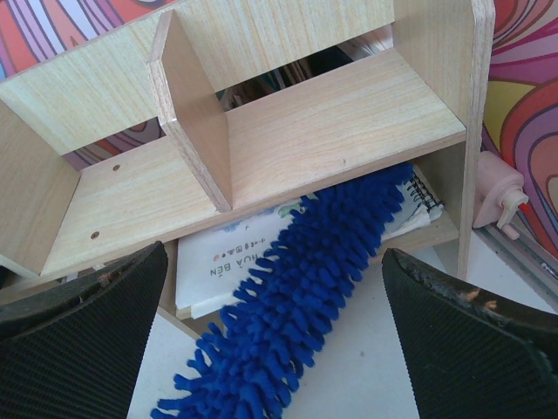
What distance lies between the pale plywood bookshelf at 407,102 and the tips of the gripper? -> The gap is 19.9 centimeters.
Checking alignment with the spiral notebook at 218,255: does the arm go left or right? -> I'd say left.
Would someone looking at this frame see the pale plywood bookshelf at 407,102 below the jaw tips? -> No.
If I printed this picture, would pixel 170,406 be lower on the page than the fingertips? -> Yes.
